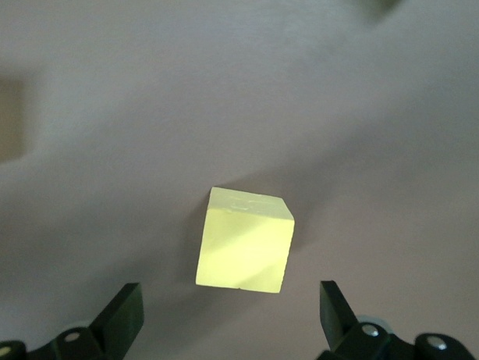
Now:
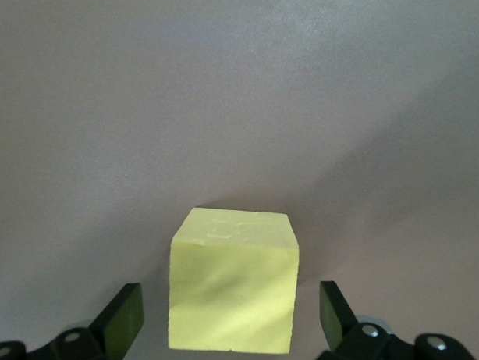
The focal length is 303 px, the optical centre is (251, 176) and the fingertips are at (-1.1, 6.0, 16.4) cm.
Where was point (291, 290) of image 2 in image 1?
[286, 249]
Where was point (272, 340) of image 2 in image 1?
[269, 283]
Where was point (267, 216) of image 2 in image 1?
[269, 198]
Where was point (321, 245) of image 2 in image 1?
[308, 221]
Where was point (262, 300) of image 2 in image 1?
[265, 254]
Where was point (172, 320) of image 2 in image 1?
[200, 264]
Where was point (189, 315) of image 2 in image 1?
[212, 261]
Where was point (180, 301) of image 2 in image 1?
[208, 251]
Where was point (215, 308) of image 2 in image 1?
[231, 257]
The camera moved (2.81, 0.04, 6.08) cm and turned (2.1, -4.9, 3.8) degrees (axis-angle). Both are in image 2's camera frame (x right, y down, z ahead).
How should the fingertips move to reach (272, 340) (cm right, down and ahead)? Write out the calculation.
Match in image 1: (269, 283)
Lens distortion: small
Corrected for the turn = (269, 283) rotated by (-2.1, 4.9, -3.8) degrees = (303, 294)
Disparity in y = 294 - 340 = -46 px
Pixels from centre = 294 - 176 = 118 px
Depth = (focal length × move down - pixels from centre × move ahead) / disparity = (303 × 0.04 - 118 × 6.08) / (-46) = (12.12 - 717.44) / (-46) = -705.32 / (-46) = 15.3 cm
Right of the camera = (x - centre x) × depth / focal length = (272 - 251) × 15.3 / 303 = 1.1 cm
Down from the camera = (y - centre y) × depth / focal length = (340 - 176) × 15.3 / 303 = 8.3 cm
From the fingertips = (right, down, depth) - fingertips = (1.1, 8.3, 15.3) - (-1.1, 6.0, 16.4) = (2.2, 2.3, -1.1) cm
Would the fingertips close on that exact spot? no
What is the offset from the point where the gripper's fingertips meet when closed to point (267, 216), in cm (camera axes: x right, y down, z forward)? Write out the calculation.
Match in image 1: (269, 198)
Lens distortion: small
Corrected for the turn = (269, 198) rotated by (-2.1, 4.9, -3.8) degrees = (297, 207)
Disparity in x = 297 - 267 = 30 px
Pixels from centre = 297 - 251 = 46 px
Depth = (focal length × move right - pixels from centre × move ahead) / disparity = (303 × 2.81 - 46 × 6.08) / 30 = (851.43 - 279.68) / 30 = 571.75 / 30 = 19.1 cm
Right of the camera = (x - centre x) × depth / focal length = (267 - 251) × 19.1 / 303 = 1.0 cm
Down from the camera = (y - centre y) × depth / focal length = (216 - 176) × 19.1 / 303 = 2.5 cm
From the fingertips = (right, down, depth) - fingertips = (1.0, 2.5, 19.1) - (-1.1, 6.0, 16.4) = (2.1, -3.5, 2.7) cm
Would the fingertips close on that exact spot? no
